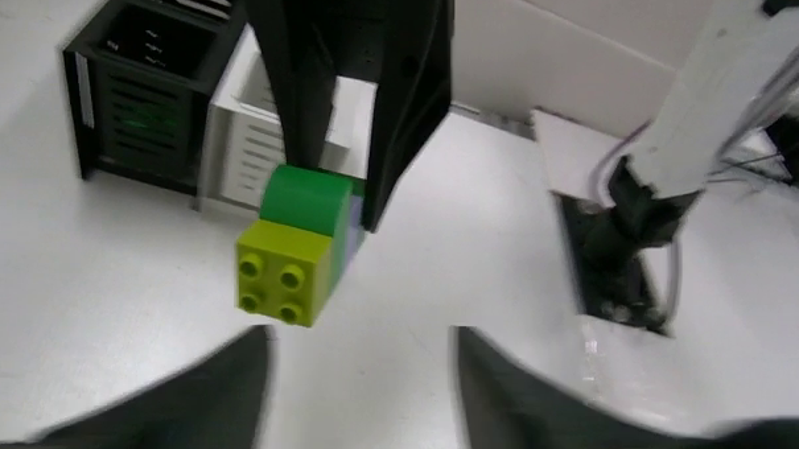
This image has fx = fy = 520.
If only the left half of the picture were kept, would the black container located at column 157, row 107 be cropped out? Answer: no
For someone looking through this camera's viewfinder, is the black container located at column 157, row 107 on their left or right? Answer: left
